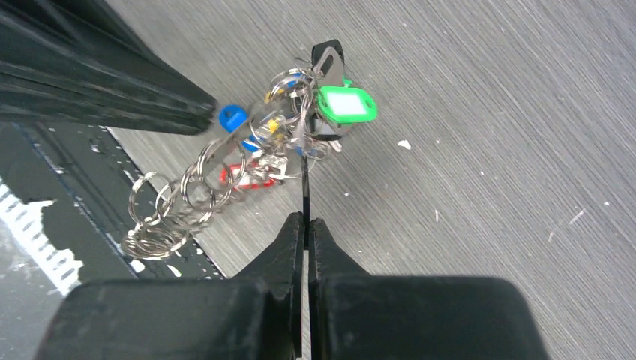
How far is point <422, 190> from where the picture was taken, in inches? about 10.6 in
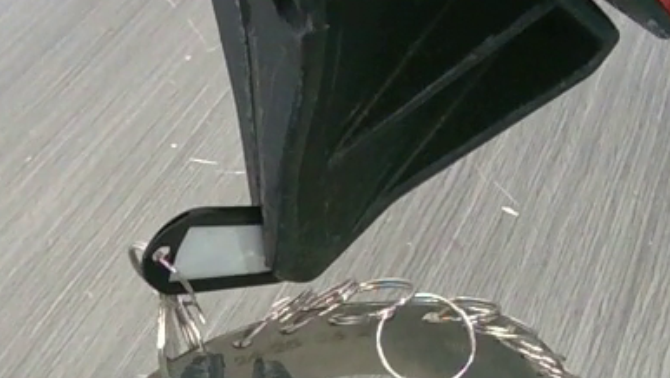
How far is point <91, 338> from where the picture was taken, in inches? about 13.7 in
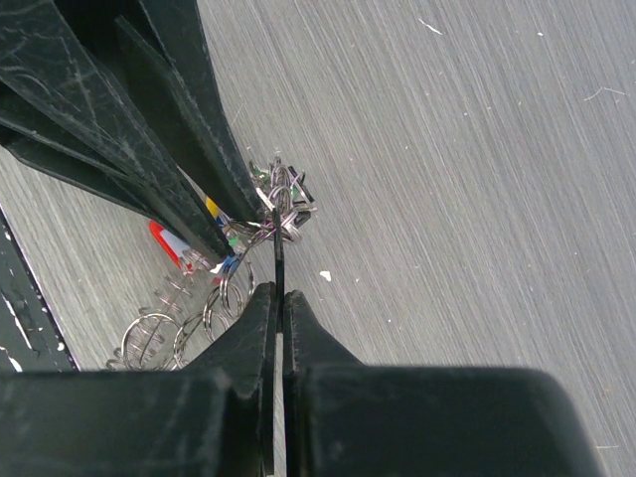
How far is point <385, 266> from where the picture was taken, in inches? about 14.3 in
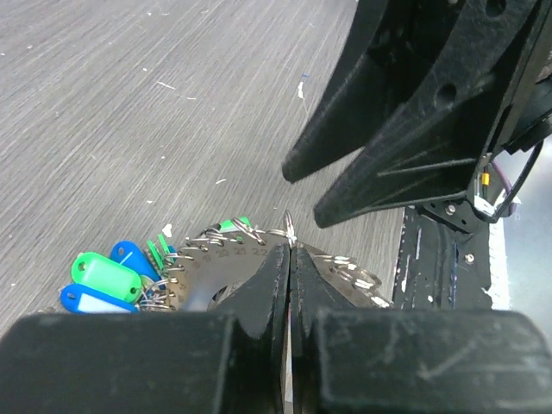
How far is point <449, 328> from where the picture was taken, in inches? about 1.3 in
